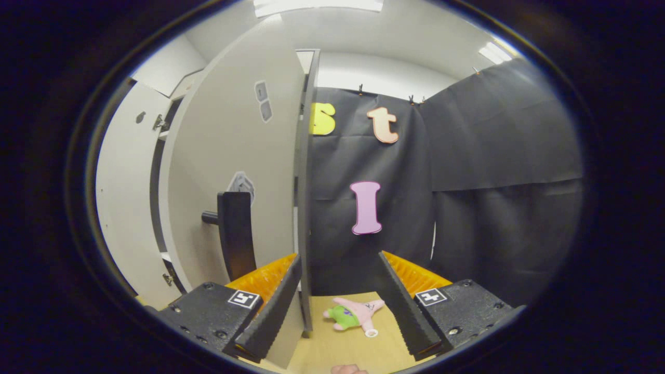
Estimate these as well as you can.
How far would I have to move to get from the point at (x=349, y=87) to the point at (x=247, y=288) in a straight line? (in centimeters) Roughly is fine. About 128 cm, straight-line.
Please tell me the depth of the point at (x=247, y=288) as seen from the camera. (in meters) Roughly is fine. It's 0.08 m away.
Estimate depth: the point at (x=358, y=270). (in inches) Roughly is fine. Roughly 34 in.
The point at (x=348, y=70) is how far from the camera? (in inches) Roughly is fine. Estimated at 38 in.
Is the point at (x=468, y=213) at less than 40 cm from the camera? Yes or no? No
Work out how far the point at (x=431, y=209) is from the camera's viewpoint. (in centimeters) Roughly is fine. Close to 91 cm.
